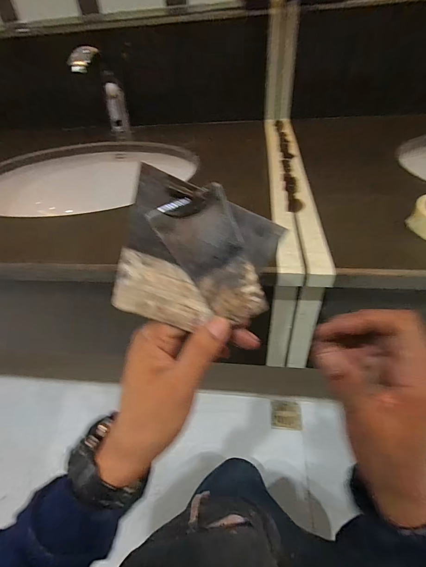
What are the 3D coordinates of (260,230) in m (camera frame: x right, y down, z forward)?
(0.035, -0.039, 0.215)

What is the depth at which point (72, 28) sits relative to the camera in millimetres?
643

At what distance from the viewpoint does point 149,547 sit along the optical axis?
373mm

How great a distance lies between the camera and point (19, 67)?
1008mm

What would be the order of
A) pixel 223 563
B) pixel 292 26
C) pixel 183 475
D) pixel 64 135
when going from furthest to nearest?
1. pixel 64 135
2. pixel 183 475
3. pixel 292 26
4. pixel 223 563

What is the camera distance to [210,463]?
35.54 inches

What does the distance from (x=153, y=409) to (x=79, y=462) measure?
81mm

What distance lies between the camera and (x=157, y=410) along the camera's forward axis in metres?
0.203

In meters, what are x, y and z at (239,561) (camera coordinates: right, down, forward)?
(0.030, 0.311, 0.328)

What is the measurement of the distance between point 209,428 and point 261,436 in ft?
0.542

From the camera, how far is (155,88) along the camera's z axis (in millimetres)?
751

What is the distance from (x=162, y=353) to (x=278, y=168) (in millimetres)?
403

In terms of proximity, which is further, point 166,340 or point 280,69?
point 280,69

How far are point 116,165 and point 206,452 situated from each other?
87.4 cm

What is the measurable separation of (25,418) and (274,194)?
1.212 meters

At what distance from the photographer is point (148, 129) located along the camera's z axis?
2.555 ft

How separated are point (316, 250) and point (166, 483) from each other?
87.0cm

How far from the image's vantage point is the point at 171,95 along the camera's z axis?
29.72 inches

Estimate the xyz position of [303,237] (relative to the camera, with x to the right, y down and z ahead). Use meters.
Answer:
(0.106, -0.054, 0.340)

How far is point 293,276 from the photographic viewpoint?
0.302 m

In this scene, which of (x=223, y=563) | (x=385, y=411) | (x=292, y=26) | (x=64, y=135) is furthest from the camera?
(x=64, y=135)

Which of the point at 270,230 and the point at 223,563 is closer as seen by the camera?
the point at 270,230

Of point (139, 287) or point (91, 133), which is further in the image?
point (91, 133)
